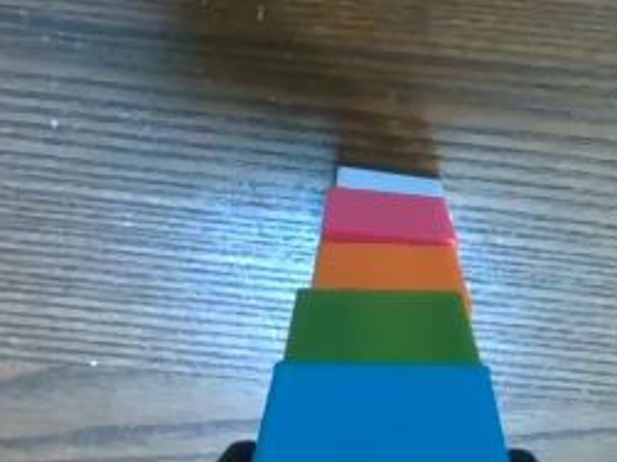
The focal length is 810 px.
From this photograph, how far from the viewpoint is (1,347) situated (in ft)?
0.723

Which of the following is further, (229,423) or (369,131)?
(229,423)

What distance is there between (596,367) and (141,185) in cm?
12.9

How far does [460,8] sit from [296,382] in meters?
0.124

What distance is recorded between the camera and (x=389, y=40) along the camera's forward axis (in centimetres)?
18.9

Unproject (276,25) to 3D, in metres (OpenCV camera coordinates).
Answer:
(-0.007, -0.048, 0.189)

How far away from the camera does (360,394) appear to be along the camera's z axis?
0.286ft

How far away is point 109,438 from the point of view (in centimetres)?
22.8

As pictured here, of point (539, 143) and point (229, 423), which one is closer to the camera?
point (539, 143)

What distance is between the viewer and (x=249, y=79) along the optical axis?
194mm

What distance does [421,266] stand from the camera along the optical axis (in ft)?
0.450

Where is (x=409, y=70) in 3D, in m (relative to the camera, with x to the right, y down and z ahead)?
(0.024, -0.038, 0.191)

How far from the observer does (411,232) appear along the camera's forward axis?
15.2cm

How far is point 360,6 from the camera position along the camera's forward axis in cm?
18.7

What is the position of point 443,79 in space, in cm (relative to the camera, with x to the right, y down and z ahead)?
(3.3, -3.6, 19.1)

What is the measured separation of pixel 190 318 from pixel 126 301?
0.056 ft

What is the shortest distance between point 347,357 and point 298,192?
0.364ft

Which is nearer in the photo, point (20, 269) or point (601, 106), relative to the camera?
point (601, 106)

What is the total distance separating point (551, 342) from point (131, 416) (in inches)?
4.59

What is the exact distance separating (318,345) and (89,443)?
6.02 inches

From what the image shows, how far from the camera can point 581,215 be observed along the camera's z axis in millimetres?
199
